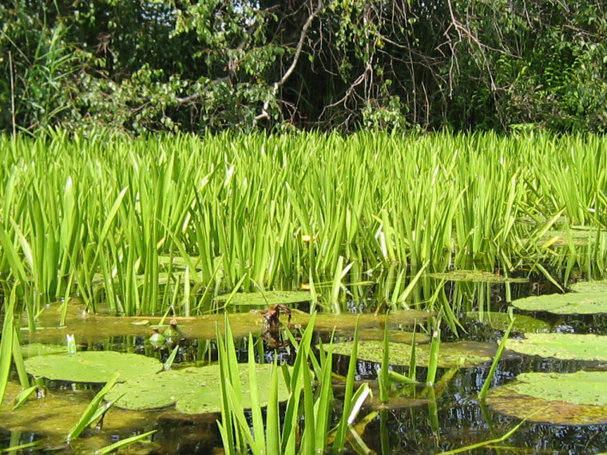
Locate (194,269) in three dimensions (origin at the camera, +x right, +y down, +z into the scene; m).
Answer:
(-0.24, 0.09, 2.18)

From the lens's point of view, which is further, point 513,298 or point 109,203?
point 109,203

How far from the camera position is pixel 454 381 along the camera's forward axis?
146 cm

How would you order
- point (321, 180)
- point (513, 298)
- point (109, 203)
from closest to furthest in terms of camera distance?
point (513, 298) → point (109, 203) → point (321, 180)

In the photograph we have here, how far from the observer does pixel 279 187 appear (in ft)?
9.28

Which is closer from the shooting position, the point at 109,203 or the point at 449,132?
the point at 109,203

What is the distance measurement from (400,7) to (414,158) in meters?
3.54

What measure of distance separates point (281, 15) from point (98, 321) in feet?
19.2

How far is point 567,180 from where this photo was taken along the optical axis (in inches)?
134

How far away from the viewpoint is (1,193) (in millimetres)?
2820

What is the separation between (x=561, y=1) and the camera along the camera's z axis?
288 inches

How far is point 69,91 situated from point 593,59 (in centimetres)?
376

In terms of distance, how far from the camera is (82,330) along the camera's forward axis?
183 cm

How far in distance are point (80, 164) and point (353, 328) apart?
1.91 metres

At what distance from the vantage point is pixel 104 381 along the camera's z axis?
4.73ft

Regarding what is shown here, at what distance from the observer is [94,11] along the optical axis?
274 inches

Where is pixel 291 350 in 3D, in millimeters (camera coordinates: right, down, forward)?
(-19, 208, 1666)

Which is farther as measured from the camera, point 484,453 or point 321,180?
point 321,180

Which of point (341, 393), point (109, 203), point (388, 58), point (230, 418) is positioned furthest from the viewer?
point (388, 58)

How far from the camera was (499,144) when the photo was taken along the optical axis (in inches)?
216

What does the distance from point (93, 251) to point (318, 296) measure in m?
0.49

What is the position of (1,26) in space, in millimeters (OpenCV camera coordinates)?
(-1954, -1299, 6439)

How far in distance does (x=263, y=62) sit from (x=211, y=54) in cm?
43
